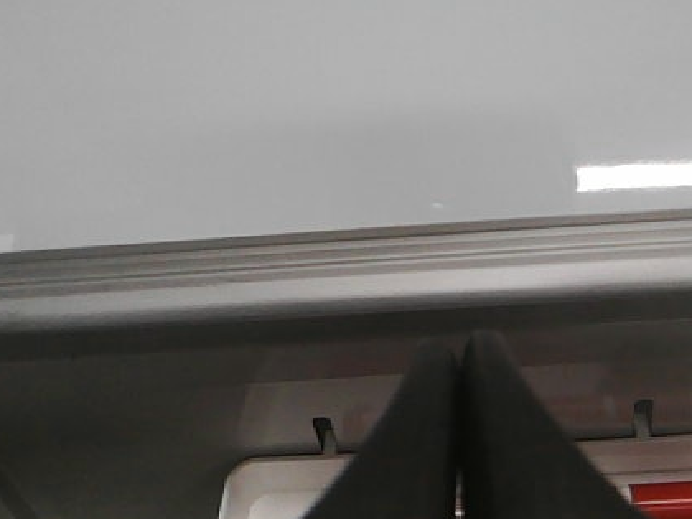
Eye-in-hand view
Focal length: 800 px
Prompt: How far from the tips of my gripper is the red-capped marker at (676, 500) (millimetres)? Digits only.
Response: 223

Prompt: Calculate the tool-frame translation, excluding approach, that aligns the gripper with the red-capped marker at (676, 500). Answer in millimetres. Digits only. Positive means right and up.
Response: (82, -150)

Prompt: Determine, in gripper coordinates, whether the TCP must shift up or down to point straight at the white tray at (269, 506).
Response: down

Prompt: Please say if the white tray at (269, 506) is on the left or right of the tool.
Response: left

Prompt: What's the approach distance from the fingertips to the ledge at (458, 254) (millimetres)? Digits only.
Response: 82

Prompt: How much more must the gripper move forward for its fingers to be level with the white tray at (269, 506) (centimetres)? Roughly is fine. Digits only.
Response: 15

